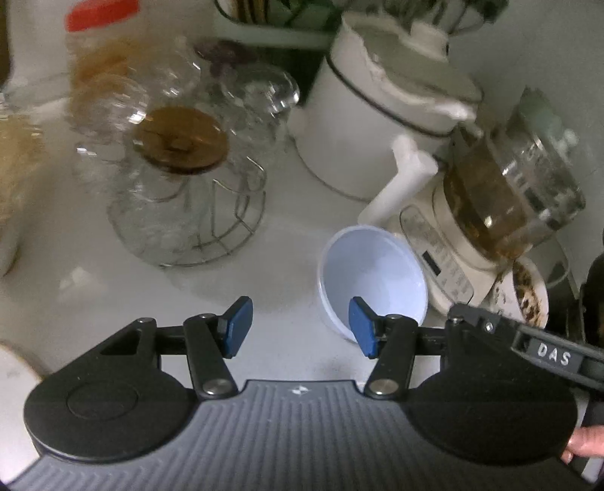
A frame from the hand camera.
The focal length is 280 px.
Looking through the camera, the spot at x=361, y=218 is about 306 millimetres away.
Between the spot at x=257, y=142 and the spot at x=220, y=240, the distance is 100 millimetres.
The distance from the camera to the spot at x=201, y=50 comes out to 196 millimetres.
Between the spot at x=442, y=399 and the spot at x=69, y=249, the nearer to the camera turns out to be the spot at x=442, y=399.
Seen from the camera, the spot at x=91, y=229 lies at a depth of 226 millimetres.
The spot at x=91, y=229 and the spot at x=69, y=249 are 33 millimetres apart.
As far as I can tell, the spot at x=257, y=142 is 225 millimetres from the camera.
